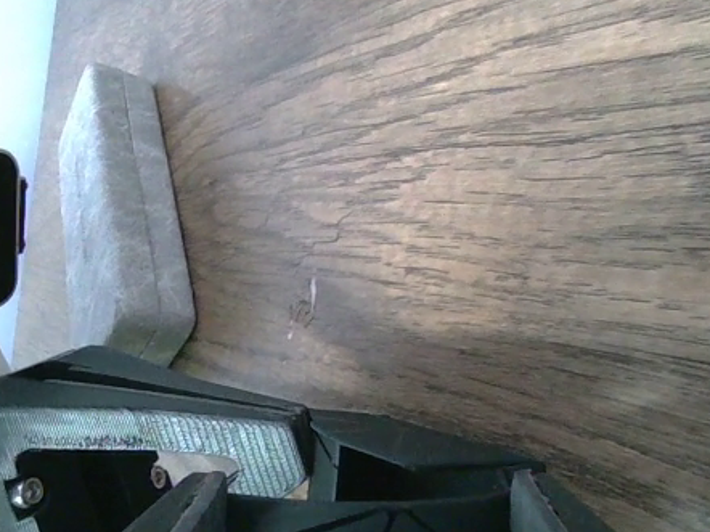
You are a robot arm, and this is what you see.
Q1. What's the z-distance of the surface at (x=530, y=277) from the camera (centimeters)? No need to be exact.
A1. Maybe 13 cm.

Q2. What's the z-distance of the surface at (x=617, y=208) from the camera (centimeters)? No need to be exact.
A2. Maybe 12 cm.

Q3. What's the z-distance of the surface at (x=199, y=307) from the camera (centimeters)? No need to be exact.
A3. Maybe 26 cm.

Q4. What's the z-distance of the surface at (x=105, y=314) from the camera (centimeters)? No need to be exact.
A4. Maybe 25 cm.

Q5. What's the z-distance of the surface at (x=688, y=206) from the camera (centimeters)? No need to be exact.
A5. Maybe 11 cm.

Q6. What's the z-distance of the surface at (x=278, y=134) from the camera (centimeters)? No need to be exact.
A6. Maybe 23 cm.

